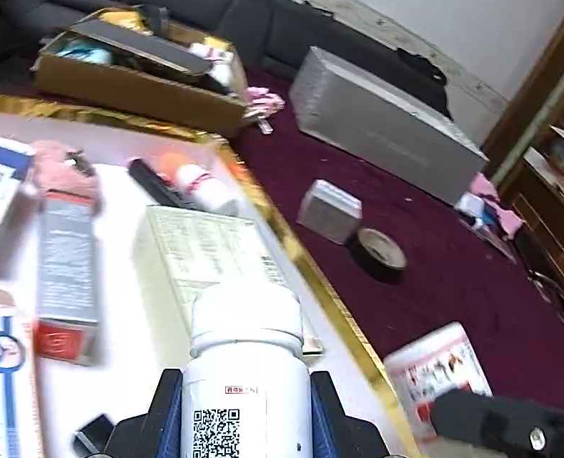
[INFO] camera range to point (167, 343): 20 cm
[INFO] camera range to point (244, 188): 33 cm
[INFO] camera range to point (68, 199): 22 cm
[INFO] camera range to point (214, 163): 35 cm
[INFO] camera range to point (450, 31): 175 cm
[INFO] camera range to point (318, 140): 61 cm
